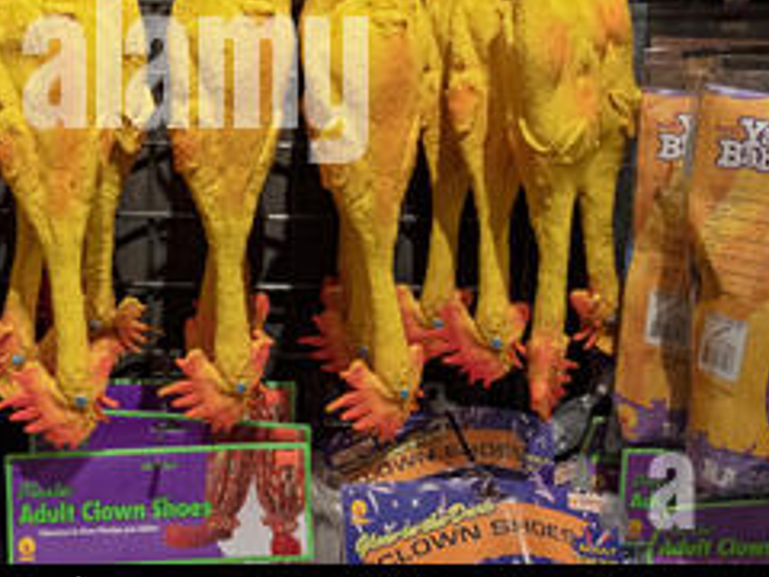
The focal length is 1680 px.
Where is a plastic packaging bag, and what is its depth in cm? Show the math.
Location: (658, 267)
Opposite edges: (648, 440), (668, 62)
Size in the image = √((668 - 648)² + (440 - 62)²) = 379 px
True size ≈ 31.6 cm
Distance from the camera = focal length · true size / size in the image = 1680 · 31.6 / 379 = 140.1 cm
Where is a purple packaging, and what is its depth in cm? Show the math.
Location: (161, 504)
Opposite edges: (8, 511), (309, 501)
Size in the image = √((309 - 8)² + (511 - 501)²) = 301 px
True size ≈ 24.1 cm
Distance from the camera = focal length · true size / size in the image = 1680 · 24.1 / 301 = 134.5 cm
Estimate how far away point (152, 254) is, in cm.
150.7
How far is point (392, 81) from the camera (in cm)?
129.0
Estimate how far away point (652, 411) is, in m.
1.397
